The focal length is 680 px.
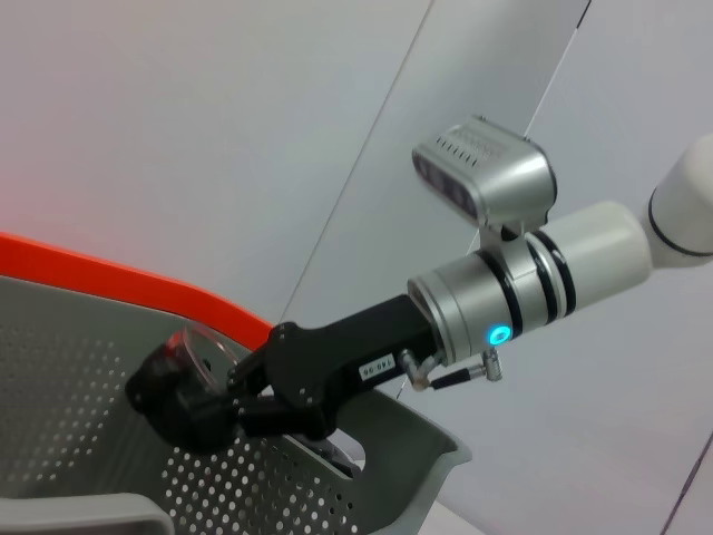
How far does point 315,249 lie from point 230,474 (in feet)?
0.890

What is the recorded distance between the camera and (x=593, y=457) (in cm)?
88.1

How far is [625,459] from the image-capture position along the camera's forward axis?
0.863 metres

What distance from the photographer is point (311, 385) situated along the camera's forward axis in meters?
0.381

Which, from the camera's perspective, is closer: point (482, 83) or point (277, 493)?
point (277, 493)

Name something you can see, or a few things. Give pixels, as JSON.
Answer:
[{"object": "glass teacup", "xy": [192, 354]}]

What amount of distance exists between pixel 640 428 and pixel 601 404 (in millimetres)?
53

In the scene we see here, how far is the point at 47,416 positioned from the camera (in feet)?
1.492

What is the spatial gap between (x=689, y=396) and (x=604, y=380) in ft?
0.324

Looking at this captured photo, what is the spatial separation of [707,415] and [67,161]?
0.765 m

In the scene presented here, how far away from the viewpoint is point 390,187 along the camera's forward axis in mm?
769

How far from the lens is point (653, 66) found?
88.7 cm

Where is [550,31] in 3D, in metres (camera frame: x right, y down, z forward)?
(0.276, -0.330, 0.939)

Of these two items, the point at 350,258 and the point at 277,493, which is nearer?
the point at 277,493

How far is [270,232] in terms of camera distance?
62.9 cm

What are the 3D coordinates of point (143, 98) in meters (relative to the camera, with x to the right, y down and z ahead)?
(-0.140, -0.118, 0.464)

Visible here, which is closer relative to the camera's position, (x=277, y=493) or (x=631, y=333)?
(x=277, y=493)

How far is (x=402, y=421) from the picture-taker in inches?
17.45
